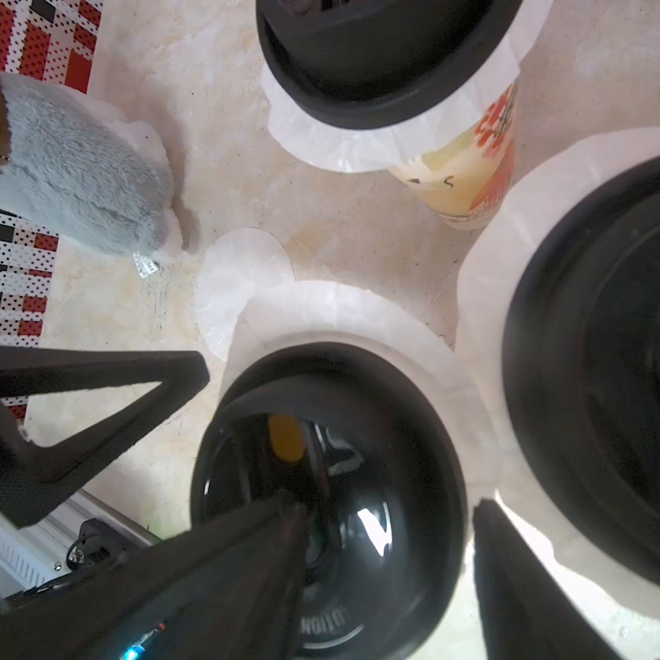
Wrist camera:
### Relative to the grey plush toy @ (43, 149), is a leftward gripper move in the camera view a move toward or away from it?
Toward

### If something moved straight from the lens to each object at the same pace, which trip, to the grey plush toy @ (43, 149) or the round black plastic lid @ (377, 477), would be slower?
The grey plush toy

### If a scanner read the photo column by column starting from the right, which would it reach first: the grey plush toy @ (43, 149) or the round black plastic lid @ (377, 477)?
The round black plastic lid

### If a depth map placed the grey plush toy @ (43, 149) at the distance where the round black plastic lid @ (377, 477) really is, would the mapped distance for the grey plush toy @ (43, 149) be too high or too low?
Too low

